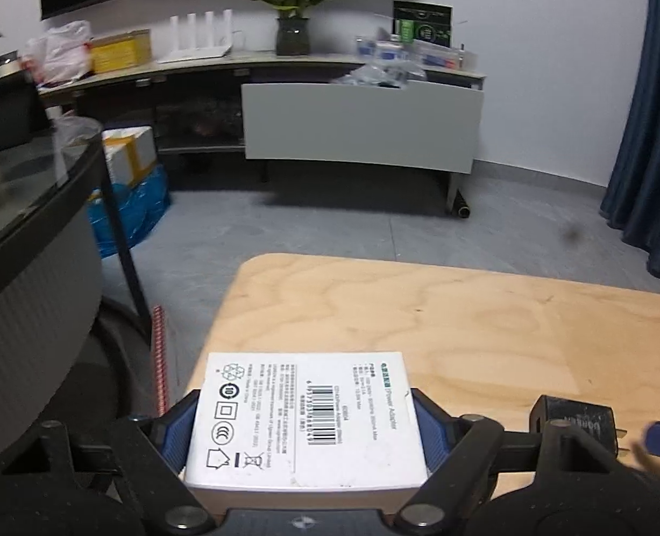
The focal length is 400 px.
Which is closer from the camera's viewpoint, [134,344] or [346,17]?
[134,344]

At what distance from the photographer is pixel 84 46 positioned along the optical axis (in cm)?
101.0

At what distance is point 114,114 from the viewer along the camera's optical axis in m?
1.05

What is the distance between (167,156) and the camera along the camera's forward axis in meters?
1.32

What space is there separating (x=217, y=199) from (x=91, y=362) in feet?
2.22

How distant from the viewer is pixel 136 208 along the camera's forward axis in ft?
3.19

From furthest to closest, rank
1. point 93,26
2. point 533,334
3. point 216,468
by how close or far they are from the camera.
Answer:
point 93,26, point 533,334, point 216,468

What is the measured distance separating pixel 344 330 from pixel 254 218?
3.015 ft

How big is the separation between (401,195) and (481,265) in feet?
1.29

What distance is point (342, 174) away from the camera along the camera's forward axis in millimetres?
1372

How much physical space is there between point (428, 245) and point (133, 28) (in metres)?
1.28

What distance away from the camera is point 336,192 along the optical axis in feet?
4.15

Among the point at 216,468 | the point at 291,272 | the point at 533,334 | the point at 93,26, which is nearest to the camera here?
the point at 216,468

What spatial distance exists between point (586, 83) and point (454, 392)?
5.150 feet

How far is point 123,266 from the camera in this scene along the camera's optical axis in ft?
1.89

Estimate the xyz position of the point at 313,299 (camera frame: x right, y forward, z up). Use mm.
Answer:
(-11, 266, -21)

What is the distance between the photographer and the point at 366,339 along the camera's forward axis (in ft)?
0.78

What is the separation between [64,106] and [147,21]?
0.44 metres

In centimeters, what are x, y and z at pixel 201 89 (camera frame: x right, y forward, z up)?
(-36.4, 105.4, 53.0)

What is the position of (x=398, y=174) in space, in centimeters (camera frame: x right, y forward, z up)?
(24.7, 140.9, 33.7)

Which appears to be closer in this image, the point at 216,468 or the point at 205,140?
the point at 216,468

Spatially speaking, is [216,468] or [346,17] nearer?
[216,468]

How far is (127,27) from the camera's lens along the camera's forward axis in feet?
3.79
